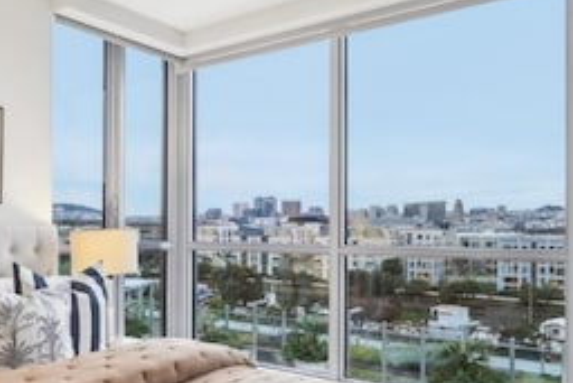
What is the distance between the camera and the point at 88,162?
3860 millimetres

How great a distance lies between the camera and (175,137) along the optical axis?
4.55 metres

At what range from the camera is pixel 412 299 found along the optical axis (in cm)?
380

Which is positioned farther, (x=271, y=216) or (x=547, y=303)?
(x=271, y=216)

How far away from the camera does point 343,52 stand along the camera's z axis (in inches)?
161

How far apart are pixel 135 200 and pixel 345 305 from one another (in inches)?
63.9

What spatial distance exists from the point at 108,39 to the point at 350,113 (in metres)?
1.67

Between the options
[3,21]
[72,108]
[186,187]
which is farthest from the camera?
[186,187]

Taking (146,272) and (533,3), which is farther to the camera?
(146,272)

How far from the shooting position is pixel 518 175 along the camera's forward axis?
3.55 m

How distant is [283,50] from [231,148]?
2.52 feet

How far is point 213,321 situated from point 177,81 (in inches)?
72.4

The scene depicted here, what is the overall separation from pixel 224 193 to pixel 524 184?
6.33 feet

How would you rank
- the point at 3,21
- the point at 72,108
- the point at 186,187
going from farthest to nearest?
the point at 186,187 > the point at 72,108 > the point at 3,21

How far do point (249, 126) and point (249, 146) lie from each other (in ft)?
0.48

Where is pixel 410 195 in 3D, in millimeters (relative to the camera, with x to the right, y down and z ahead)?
(694, 40, 3845)

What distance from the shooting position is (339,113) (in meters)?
4.08

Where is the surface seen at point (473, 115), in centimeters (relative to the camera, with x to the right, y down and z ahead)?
(99, -41, 371)

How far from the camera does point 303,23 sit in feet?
13.2

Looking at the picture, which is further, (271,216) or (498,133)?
(271,216)

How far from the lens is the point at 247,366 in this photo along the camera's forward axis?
239 centimetres

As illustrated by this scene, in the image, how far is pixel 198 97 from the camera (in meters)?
4.60

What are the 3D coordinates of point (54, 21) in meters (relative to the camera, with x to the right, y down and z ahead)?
(-1.41, -1.04, 3.52)
